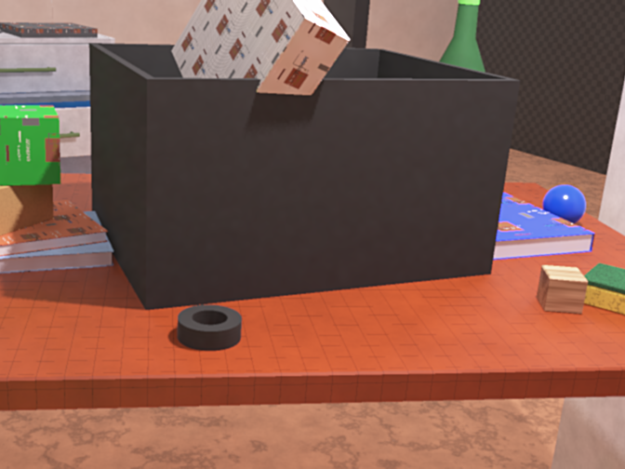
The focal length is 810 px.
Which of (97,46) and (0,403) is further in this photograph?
(97,46)

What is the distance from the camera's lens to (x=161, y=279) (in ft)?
2.508

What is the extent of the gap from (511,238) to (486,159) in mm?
147

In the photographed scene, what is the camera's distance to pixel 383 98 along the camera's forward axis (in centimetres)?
80.2

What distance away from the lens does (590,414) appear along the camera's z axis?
1450 mm

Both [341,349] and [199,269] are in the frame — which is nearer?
[341,349]

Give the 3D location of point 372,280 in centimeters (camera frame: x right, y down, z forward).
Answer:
(6.4, 4.9, 86.6)

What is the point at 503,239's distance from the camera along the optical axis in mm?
979

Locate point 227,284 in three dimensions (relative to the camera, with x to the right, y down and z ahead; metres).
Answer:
(-0.084, 0.049, 0.796)

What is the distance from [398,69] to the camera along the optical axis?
1.069 m

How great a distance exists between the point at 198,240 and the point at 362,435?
1.059 metres

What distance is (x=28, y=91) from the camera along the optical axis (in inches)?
83.48

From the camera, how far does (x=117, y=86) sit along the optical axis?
2.683 ft

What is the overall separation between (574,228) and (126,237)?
22.39 inches

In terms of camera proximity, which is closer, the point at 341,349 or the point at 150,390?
the point at 150,390

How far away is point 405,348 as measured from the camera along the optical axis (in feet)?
2.402

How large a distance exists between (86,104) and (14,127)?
4.964 ft
